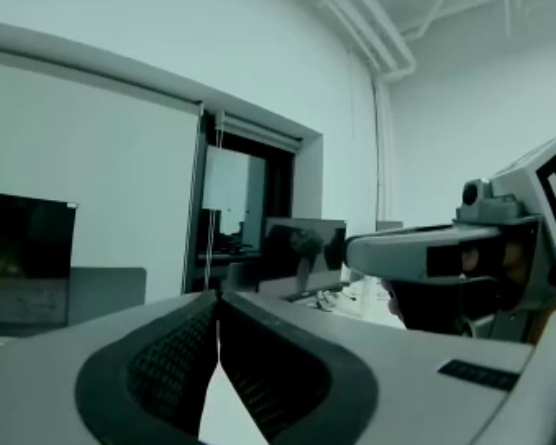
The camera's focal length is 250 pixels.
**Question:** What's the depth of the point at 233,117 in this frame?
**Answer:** 1.33 m or so.

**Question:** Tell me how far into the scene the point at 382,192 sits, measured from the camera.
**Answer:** The camera is 2.54 m from the point at 382,192.

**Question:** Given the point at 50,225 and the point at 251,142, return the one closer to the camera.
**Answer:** The nearer one is the point at 50,225.

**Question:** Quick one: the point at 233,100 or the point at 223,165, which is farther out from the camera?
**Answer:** That would be the point at 223,165.

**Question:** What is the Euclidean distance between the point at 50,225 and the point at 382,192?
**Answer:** roughly 2.67 m

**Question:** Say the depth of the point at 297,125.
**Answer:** Estimated at 1.54 m.

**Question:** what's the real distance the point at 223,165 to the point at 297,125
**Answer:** About 0.55 m apart.

